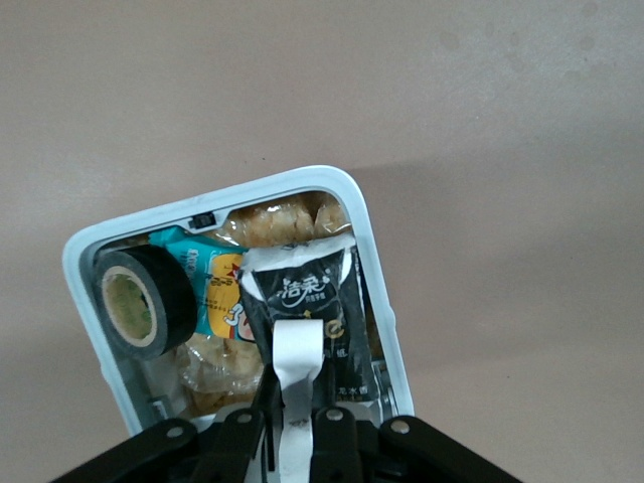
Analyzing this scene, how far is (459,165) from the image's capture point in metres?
0.27

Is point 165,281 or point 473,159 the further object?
point 473,159

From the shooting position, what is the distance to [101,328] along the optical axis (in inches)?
7.51

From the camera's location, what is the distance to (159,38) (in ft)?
0.90

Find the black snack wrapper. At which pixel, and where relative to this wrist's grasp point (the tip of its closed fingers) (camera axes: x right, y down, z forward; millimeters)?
[303,292], offset (2, -39, -1)

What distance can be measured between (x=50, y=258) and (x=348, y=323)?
27.8cm

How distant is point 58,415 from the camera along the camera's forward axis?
343mm

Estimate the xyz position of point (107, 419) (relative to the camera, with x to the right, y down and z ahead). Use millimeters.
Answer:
(-191, 155, 339)

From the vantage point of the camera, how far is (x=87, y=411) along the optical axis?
34.0 centimetres

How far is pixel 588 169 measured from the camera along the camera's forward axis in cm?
26.6

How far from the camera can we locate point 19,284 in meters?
0.32

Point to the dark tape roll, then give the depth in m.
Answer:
(142, 298), 0.187 m

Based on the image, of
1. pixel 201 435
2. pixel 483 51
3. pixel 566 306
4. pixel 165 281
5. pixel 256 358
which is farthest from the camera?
pixel 566 306

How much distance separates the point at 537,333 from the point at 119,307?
28.1 centimetres

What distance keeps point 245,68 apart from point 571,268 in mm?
273

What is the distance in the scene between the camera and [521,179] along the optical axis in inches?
10.67

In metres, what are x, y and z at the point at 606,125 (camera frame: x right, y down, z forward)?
(0.190, -0.079, 0.260)

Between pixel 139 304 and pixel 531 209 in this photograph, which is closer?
pixel 139 304

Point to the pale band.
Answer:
[300,352]

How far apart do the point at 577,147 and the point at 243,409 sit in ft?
0.89
